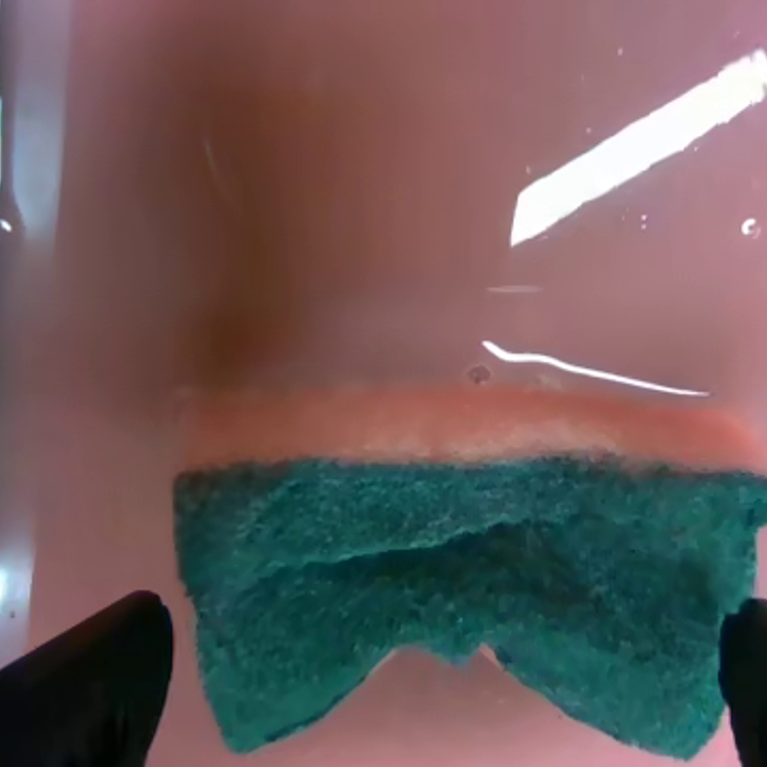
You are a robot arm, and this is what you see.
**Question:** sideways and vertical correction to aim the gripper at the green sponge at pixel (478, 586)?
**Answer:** Right 0.5 cm, then up 0.1 cm

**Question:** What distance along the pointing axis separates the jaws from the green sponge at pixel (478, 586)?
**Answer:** 0.7 cm

